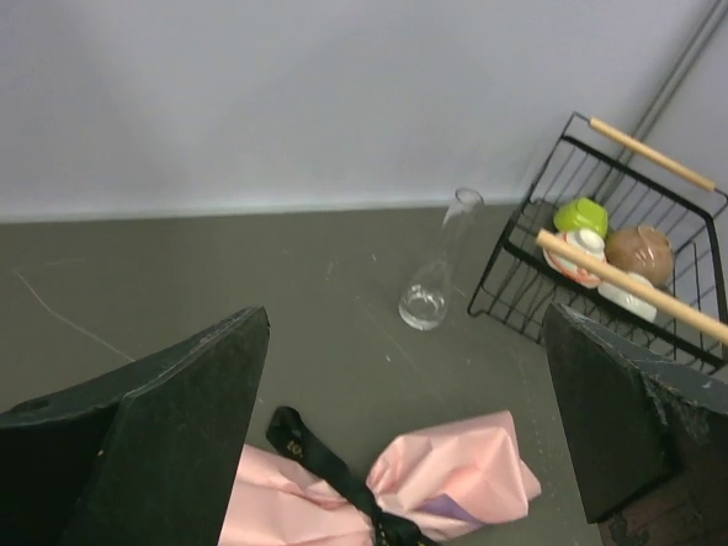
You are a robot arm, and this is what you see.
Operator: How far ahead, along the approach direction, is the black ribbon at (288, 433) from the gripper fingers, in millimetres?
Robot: 103 millimetres
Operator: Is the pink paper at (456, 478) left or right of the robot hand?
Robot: Right
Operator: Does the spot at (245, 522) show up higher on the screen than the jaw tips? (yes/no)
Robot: No
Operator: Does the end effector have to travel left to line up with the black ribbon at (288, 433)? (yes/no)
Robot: Yes
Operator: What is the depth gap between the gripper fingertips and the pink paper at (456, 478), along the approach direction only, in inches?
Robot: 2.4 inches
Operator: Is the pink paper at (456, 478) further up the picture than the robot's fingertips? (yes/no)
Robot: No
